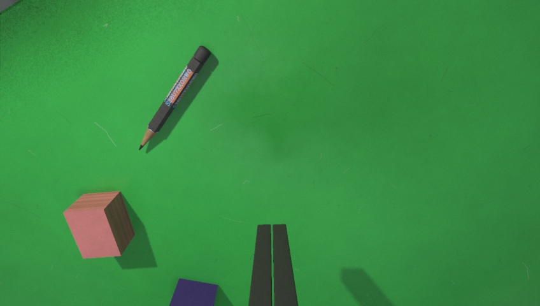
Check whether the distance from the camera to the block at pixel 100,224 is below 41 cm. Yep.
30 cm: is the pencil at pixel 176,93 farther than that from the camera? Nope.
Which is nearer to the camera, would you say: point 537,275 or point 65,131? Point 65,131.
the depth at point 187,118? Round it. 21 cm.
